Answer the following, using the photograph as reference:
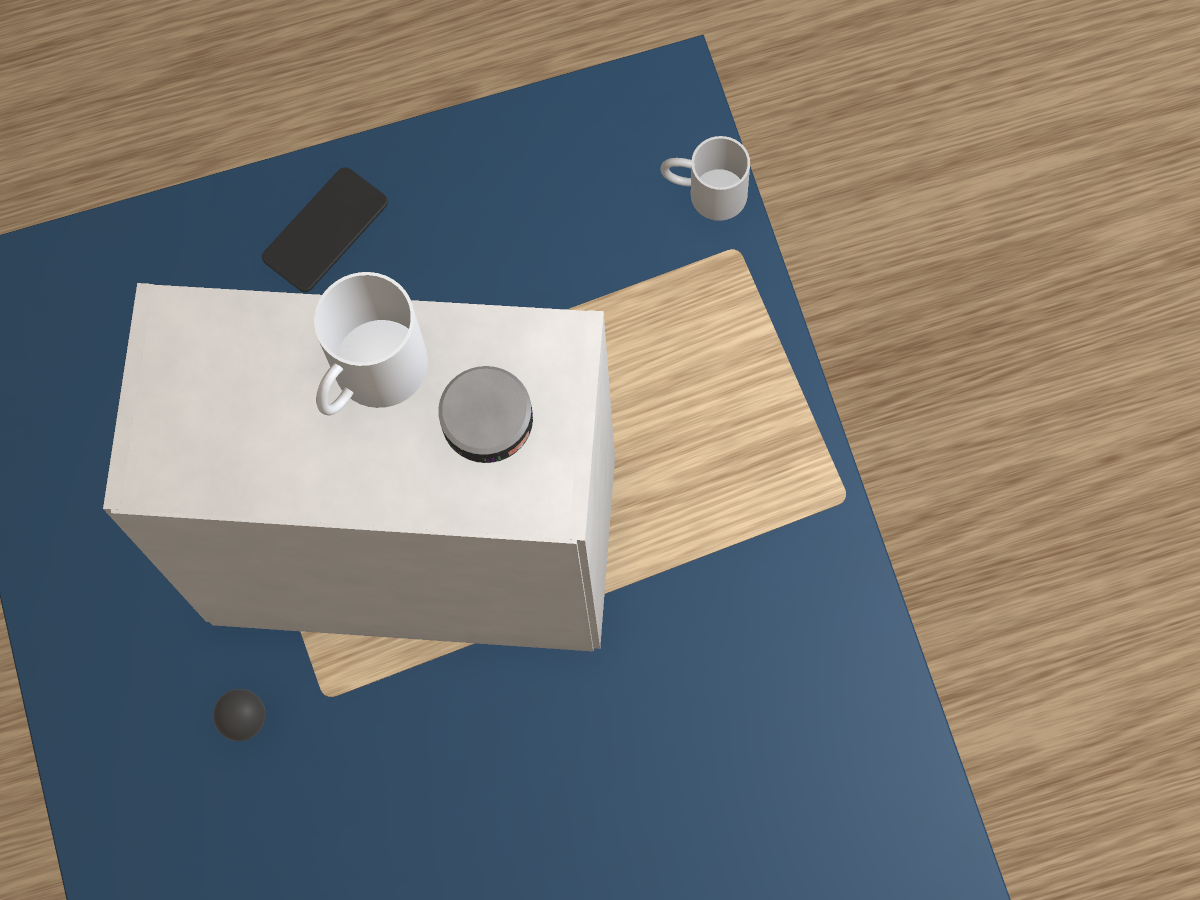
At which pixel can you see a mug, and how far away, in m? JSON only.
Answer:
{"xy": [715, 177], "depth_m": 2.549}

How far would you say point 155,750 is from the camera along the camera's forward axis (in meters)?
2.365

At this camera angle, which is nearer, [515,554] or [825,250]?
[515,554]

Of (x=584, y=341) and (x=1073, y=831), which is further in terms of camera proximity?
(x=1073, y=831)

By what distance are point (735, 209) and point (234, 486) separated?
0.806 meters

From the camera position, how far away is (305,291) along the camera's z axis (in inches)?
99.24

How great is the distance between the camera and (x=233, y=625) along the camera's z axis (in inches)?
94.30

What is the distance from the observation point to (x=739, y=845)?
2314 mm

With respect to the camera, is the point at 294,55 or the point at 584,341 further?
the point at 294,55

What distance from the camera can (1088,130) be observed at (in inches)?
128.24

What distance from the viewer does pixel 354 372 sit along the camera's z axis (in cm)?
189.8

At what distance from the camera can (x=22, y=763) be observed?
3012 mm

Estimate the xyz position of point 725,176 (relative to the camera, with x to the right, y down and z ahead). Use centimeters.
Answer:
(15.0, -32.6, 254.9)

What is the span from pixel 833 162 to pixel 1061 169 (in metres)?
0.344

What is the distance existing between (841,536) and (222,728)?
2.358 feet

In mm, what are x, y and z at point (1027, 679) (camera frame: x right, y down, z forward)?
(601, 322, 3005)

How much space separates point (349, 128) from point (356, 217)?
0.790 m

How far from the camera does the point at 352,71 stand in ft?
10.909
